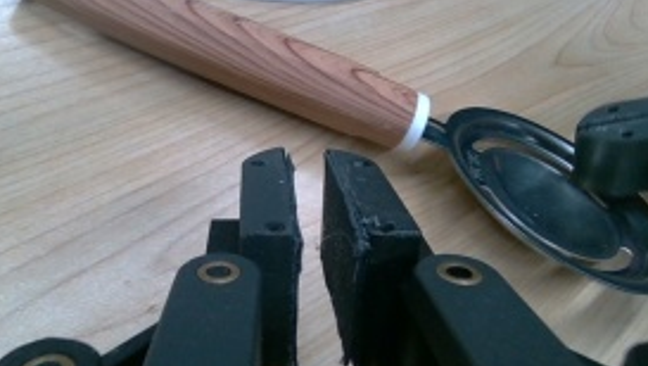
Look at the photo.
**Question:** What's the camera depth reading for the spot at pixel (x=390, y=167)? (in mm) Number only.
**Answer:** 158

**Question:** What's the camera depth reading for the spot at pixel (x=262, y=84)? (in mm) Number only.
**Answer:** 143

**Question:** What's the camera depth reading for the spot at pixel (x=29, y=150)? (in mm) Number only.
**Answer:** 115

